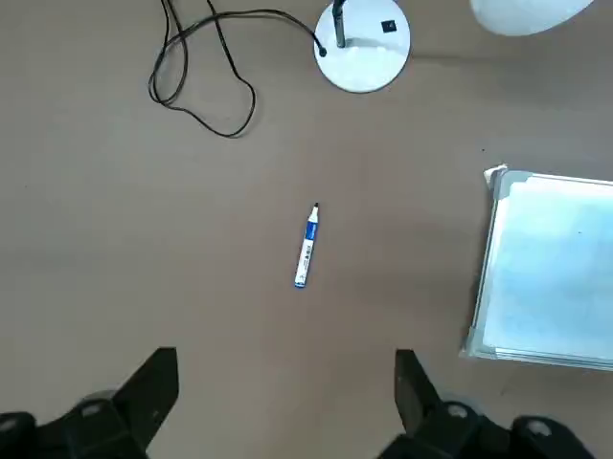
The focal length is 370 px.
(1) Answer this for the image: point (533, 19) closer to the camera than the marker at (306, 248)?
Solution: yes
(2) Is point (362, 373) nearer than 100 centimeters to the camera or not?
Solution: yes
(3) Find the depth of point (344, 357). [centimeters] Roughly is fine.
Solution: 61
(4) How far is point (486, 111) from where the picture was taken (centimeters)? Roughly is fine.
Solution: 55
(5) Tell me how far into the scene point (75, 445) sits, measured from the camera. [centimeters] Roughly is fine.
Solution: 8
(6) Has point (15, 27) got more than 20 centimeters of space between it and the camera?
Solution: yes
